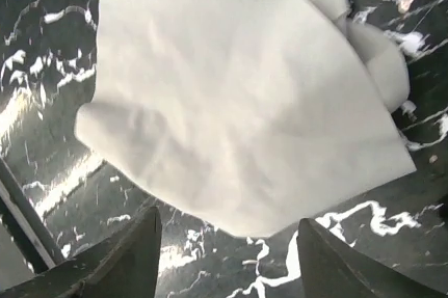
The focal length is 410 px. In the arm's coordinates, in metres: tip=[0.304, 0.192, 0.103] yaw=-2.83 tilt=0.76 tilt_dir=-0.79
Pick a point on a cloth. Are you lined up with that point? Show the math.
Cloth: at (238, 106)
Spot straight below the gripper: (275, 188)
Error right in the image ≈ -0.027 m
Error up in the image ≈ 0.039 m
Image right, in the arm's axes = (cos(yaw), sin(yaw)) = (cos(-2.83), sin(-2.83)) = (-0.952, -0.307)
Image up, in the arm's axes = (-sin(yaw), cos(yaw)) = (0.307, -0.952)
Move = error right · image right + error up · image up = -0.027 · (-0.952, -0.307) + 0.039 · (0.307, -0.952) = (0.038, -0.029) m
Goal = tip + move = (0.304, 0.192) + (0.038, -0.029) = (0.342, 0.163) m
Length of the move = √(0.038² + (-0.029)²) = 0.048 m
Lined up (within 0.02 m)? 0.048 ≥ 0.02, so no
